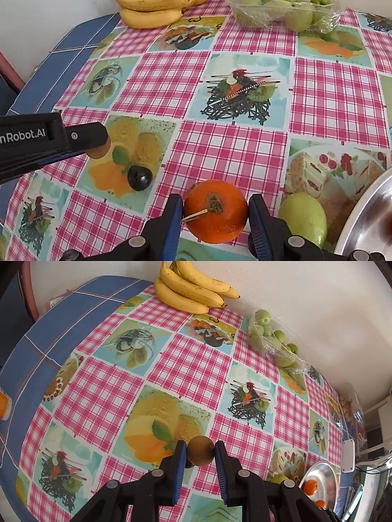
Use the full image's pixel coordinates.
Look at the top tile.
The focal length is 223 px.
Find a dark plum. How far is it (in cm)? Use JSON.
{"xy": [139, 178], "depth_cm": 21.6}
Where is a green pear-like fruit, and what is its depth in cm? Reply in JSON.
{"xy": [303, 218], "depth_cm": 15.3}
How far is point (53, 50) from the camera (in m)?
0.527
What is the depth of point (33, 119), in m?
0.072
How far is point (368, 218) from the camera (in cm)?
15.7
